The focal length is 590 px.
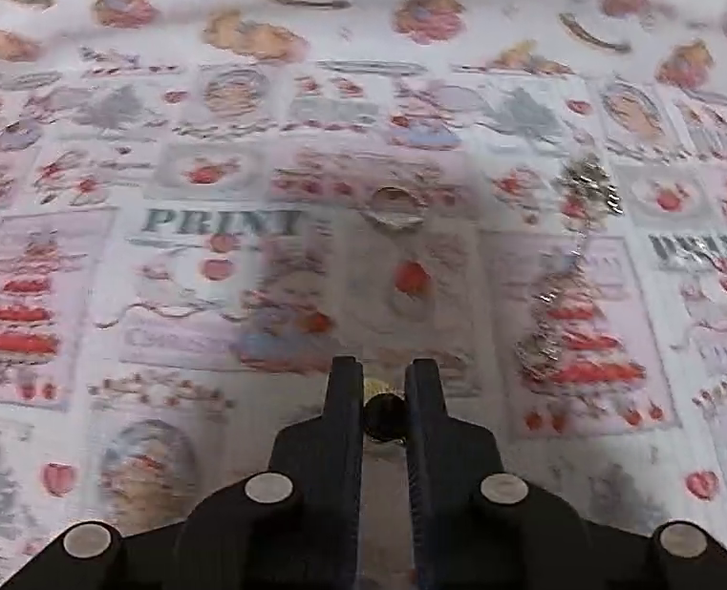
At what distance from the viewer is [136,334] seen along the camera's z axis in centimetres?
16.1

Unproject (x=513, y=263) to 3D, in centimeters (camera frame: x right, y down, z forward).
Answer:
(4.8, -1.0, 18.4)

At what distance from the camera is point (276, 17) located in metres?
0.228

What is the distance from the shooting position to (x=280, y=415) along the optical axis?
15.0cm

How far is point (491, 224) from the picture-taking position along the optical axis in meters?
0.194

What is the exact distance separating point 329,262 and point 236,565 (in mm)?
119

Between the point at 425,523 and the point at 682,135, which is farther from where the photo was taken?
the point at 682,135

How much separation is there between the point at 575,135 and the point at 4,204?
9.08 inches

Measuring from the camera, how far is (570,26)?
0.749ft

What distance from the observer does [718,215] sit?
20.1 cm

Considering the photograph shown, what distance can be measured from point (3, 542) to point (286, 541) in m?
0.104

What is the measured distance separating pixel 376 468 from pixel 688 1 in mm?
230

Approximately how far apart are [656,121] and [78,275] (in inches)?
9.45

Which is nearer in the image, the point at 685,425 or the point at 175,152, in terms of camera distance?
the point at 685,425

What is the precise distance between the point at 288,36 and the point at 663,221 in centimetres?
17.5

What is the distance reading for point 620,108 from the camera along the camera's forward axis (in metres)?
0.234

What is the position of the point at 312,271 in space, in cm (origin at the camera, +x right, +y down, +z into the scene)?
(-1.5, -0.7, 17.6)

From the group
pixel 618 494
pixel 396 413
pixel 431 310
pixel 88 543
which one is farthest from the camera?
pixel 431 310

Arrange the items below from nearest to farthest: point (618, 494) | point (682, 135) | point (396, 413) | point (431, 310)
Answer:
point (396, 413), point (618, 494), point (431, 310), point (682, 135)

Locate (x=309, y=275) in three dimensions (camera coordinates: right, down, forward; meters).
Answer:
(-0.016, -0.006, 0.175)

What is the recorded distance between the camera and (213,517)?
0.077 metres

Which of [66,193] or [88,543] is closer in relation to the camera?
[88,543]

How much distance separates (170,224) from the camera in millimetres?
184
